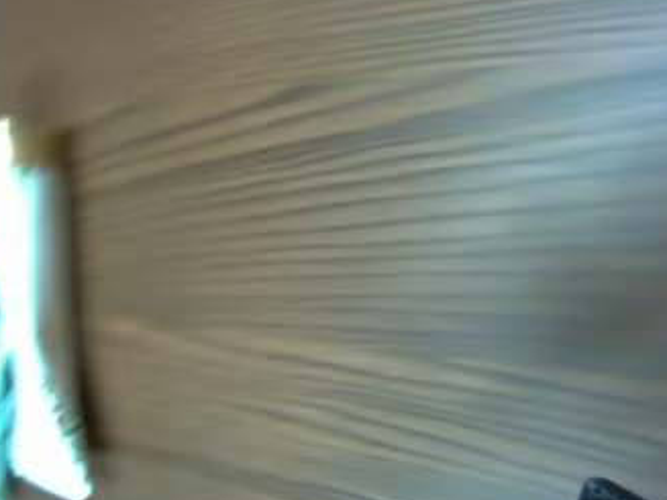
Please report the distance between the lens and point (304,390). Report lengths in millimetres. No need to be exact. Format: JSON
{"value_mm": 317}

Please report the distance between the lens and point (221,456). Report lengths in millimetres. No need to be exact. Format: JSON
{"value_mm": 342}

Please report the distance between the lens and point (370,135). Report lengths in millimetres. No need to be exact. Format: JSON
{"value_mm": 293}

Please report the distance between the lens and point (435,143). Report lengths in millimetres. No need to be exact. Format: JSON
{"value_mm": 282}

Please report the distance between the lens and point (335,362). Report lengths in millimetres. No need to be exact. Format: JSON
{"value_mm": 309}

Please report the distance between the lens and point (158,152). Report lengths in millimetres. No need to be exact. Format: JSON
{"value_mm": 342}

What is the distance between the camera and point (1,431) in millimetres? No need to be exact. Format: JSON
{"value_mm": 392}

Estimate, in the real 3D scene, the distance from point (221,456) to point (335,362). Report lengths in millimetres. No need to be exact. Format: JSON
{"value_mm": 88}

